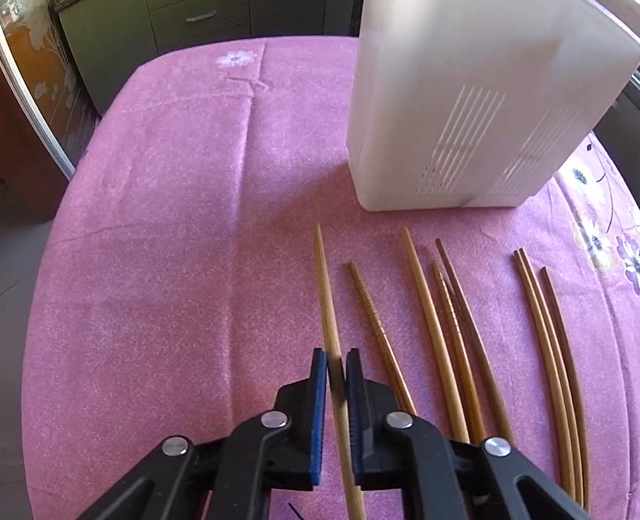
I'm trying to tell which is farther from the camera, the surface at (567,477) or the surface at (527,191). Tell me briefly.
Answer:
The surface at (527,191) is farther.
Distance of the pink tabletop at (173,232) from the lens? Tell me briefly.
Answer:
About 175 mm.
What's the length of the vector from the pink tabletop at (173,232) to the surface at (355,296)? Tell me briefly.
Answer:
It comes to 113 mm.
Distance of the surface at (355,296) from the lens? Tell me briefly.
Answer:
Somewhere near 161 mm.
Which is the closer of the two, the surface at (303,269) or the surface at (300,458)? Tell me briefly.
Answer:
The surface at (300,458) is closer to the camera.
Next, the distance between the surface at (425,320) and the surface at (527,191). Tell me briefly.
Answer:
The distance is about 119 mm.
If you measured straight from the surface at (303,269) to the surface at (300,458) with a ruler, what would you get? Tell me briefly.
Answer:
The distance is about 113 mm.
